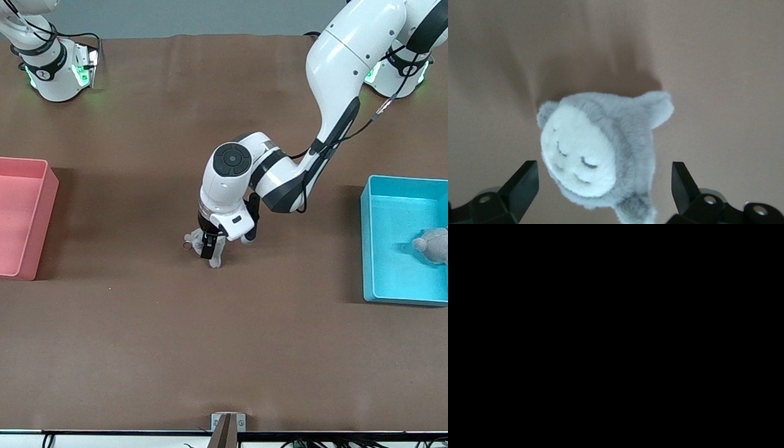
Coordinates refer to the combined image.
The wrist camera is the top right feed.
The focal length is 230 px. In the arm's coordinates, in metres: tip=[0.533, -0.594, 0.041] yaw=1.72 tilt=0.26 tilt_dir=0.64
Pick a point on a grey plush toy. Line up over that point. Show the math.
Grey plush toy: pixel (600, 156)
Spot straight below the gripper: (605, 174)
Error right in the image ≈ -0.003 m
Error up in the image ≈ 0.028 m
Image right, in the arm's axes = (cos(yaw), sin(yaw)) = (cos(1.72), sin(1.72)) = (-0.149, 0.989)
Image up, in the arm's axes = (-sin(yaw), cos(yaw)) = (-0.989, -0.149)
Move = error right × image right + error up × image up = -0.003 × (-0.149, 0.989) + 0.028 × (-0.989, -0.149) = (-0.027, -0.007) m
New position = tip + move = (0.533, -0.594) + (-0.027, -0.007) = (0.506, -0.601) m
Distance to move = √((-0.027)² + (-0.007)²) = 0.028 m
Lined up to begin with (within 0.02 m)? 0.028 ≥ 0.02, so no
